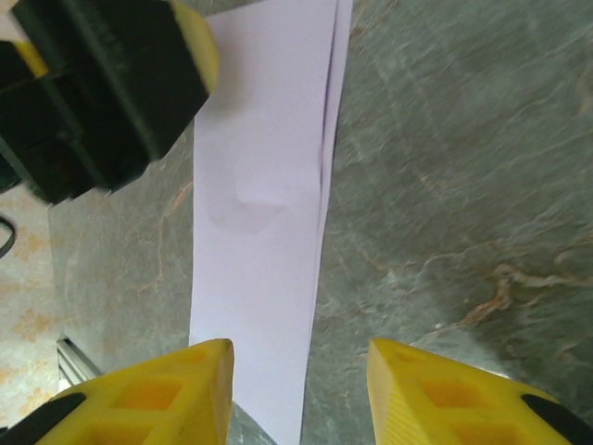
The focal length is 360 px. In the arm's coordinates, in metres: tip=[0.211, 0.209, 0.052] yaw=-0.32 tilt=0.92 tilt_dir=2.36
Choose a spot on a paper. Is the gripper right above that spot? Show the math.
Paper: pixel (264, 136)
Where the gripper would land: (391, 319)
Error right in the picture ≈ -0.065 m
Error up in the picture ≈ 0.066 m
Picture right, in the arm's axes = (cos(yaw), sin(yaw)) = (cos(-0.32), sin(-0.32)) = (0.949, -0.315)
Picture up, in the arm's axes = (-sin(yaw), cos(yaw)) = (0.315, 0.949)
Move = error right * picture right + error up * picture up = -0.065 * (0.949, -0.315) + 0.066 * (0.315, 0.949) = (-0.041, 0.083) m
Goal = tip + move = (0.211, 0.209) + (-0.041, 0.083) = (0.170, 0.292) m
Length of the move = sqrt((-0.041)^2 + 0.083^2) = 0.093 m
Lined up (within 0.02 m)? 0.093 >= 0.02, so no
